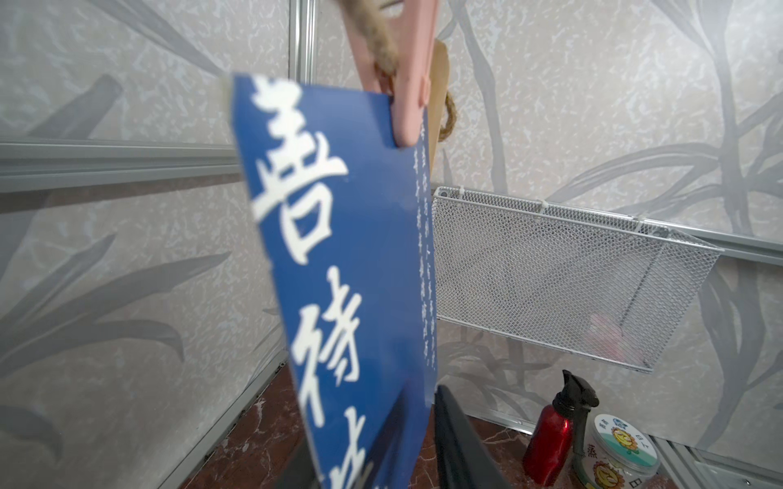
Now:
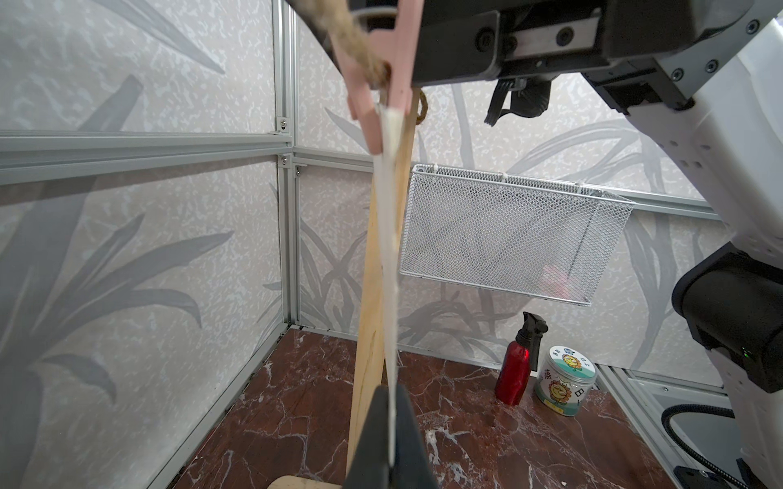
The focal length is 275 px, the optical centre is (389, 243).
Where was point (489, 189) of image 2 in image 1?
[524, 219]
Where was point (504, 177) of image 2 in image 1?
[544, 207]
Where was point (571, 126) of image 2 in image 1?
[630, 149]
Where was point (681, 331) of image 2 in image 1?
[768, 408]
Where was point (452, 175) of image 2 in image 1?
[481, 201]
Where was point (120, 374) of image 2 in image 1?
[70, 423]
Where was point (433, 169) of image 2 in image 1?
[459, 193]
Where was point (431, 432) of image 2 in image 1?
out of view
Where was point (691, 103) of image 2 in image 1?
moved
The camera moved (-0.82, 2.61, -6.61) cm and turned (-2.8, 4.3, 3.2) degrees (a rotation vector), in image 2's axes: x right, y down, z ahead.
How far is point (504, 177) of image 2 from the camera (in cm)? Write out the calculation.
In image 1: (544, 207)
Lens distortion: small
Corrected for the turn = (544, 207) rotated by (2.8, -4.3, -3.2) degrees = (516, 187)
Disparity in x = 516 - 504 = 12 px
Pixels from centre = 516 - 389 = 127 px
Depth = (focal length * move right - pixels from centre * move ahead) / disparity = (275 * (-0.82) - 127 * (-6.61)) / 12 = (-225.5 - (-839.47)) / 12 = 613.97 / 12 = 51.2 cm
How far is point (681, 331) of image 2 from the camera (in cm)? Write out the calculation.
In image 1: (768, 408)
Lens distortion: small, but non-square pixels can throw off triangulation
Depth: about 59.6 cm
